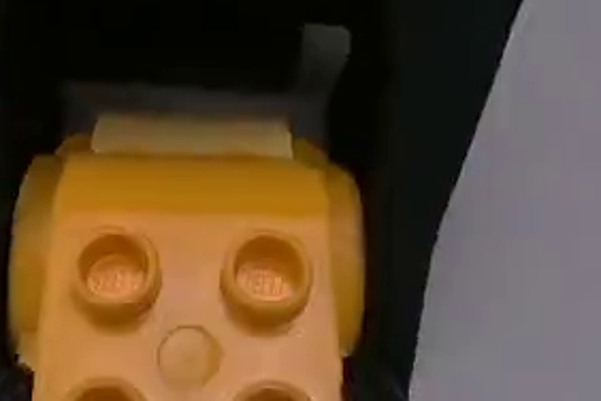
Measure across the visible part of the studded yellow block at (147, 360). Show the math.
Physical span ≈ 3.6 cm
Opposite edges: (20, 360), (344, 360)
Span in pixels = 344 - 20 = 324 px
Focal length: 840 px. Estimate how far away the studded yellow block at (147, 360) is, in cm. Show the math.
Distance from the camera = focal length · physical span / span in pixels = 840 · 3.6 / 324 = 9.3 cm
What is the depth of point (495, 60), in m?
0.123
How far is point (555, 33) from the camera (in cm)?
20.4
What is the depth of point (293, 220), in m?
0.097
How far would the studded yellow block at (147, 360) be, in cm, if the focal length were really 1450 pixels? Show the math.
Distance from the camera = focal length · physical span / span in pixels = 1450 · 3.6 / 324 = 16.1 cm
